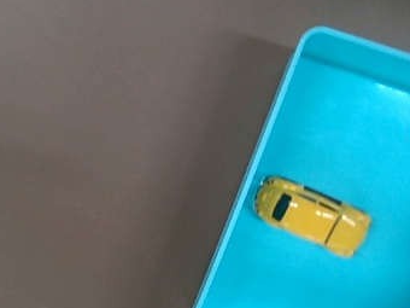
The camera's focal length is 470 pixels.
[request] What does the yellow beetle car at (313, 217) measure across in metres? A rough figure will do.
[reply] 0.04
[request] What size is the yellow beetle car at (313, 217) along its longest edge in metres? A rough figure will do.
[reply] 0.10
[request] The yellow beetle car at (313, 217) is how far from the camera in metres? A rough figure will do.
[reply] 0.42
